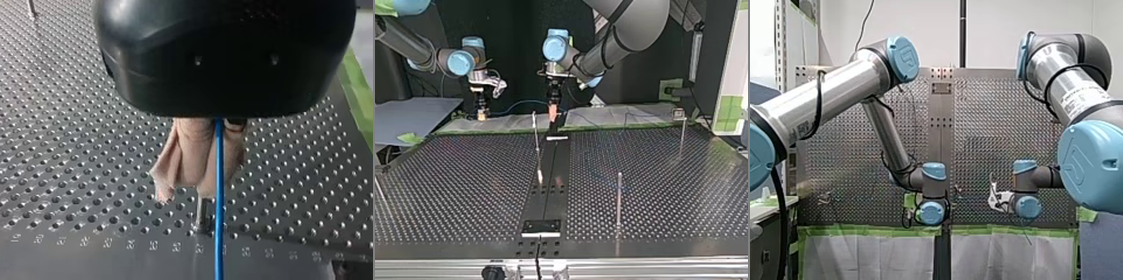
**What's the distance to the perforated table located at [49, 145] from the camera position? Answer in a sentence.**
It's 15.8 inches away.

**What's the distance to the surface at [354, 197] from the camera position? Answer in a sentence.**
It's 13.9 inches away.

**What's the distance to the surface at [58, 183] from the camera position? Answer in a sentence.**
It's 14.0 inches away.

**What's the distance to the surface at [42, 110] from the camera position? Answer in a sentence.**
It's 17.8 inches away.

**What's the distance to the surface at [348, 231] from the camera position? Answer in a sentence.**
It's 12.6 inches away.

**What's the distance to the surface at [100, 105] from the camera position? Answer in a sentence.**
It's 18.3 inches away.

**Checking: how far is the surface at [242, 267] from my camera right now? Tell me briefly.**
About 11.4 inches.

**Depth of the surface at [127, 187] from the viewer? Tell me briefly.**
Roughly 13.9 inches.

